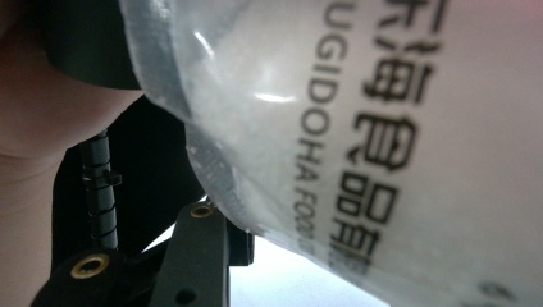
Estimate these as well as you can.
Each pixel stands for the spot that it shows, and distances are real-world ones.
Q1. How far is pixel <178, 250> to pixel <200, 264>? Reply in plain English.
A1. The distance from pixel <178, 250> to pixel <200, 264> is 8 mm.

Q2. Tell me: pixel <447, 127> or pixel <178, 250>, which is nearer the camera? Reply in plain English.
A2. Between pixel <447, 127> and pixel <178, 250>, the lens is nearest to pixel <447, 127>.

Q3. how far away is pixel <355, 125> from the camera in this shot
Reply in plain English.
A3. The scene depth at pixel <355, 125> is 46 mm.

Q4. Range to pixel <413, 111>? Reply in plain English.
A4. Looking through the camera, pixel <413, 111> is about 42 mm away.

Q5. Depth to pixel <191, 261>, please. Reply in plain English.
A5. The range from the camera to pixel <191, 261> is 71 mm.

